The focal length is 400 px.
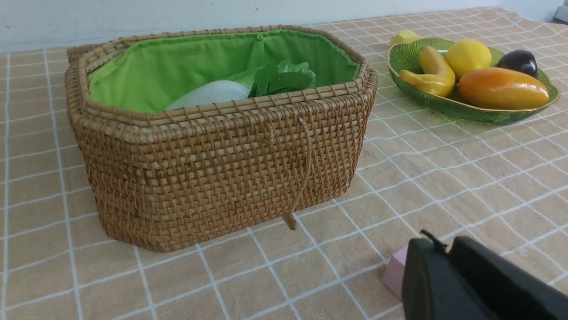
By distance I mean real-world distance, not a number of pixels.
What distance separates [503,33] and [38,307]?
39.81 inches

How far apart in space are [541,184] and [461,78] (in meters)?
0.189

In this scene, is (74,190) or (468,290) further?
(74,190)

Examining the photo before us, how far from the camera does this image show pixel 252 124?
0.992ft

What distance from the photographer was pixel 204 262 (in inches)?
13.40

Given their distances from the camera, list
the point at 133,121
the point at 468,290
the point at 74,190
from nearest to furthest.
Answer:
the point at 468,290 → the point at 133,121 → the point at 74,190

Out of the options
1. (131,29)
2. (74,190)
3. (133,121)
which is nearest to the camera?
(133,121)

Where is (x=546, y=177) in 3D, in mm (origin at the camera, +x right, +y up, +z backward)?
(321, -15, -498)

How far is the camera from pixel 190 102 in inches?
14.24

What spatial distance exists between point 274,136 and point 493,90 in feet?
1.243

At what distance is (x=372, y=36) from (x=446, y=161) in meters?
0.416

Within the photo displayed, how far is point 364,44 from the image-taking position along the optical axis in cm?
79.1

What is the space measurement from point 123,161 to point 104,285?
106mm

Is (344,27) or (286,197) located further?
(344,27)

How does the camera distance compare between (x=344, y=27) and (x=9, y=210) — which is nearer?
(x=9, y=210)

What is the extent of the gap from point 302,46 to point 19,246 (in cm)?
32.7

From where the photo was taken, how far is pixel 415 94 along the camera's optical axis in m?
0.577

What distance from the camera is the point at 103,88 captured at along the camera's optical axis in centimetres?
34.9

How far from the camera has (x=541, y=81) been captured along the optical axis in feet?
1.944

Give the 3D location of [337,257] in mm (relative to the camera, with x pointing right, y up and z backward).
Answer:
(45, -83, -361)

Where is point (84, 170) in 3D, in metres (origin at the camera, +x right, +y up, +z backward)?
(-0.212, -0.006, -0.422)

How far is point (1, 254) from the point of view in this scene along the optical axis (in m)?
0.330

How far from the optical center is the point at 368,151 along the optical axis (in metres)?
0.505
